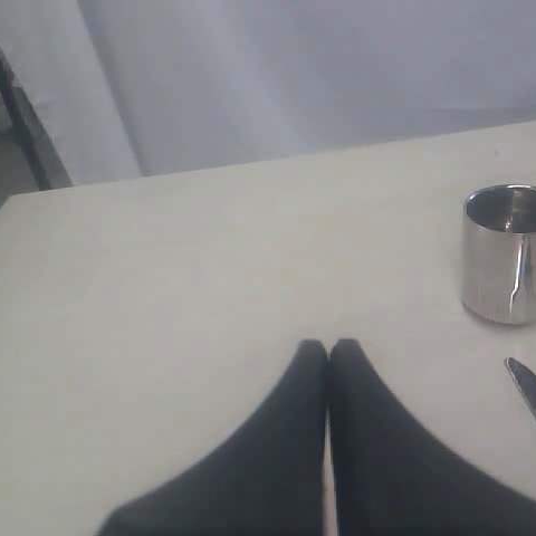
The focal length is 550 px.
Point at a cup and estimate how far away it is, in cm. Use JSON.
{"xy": [514, 222], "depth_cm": 38.2}
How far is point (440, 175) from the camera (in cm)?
58.3
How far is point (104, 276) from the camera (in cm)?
48.0
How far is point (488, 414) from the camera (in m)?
0.316
